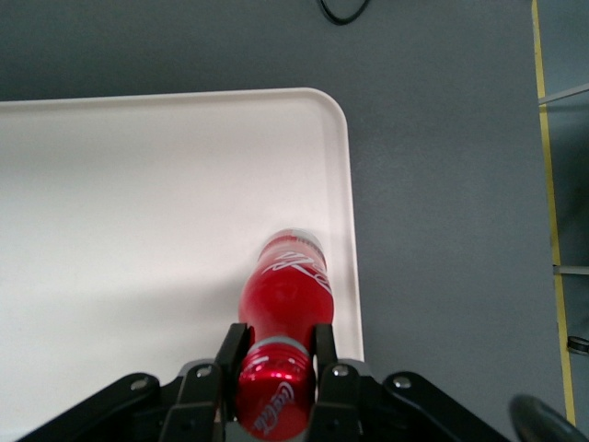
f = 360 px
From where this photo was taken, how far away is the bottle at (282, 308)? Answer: Roughly 154 mm.
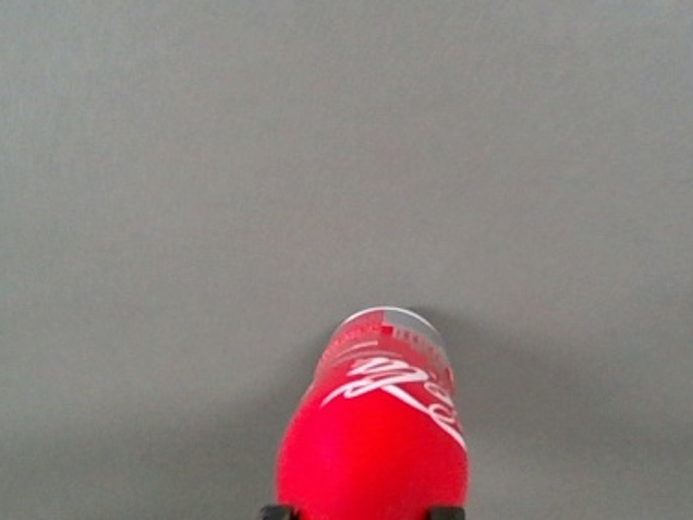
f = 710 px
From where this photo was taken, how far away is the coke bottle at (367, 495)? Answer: Roughly 146 mm.
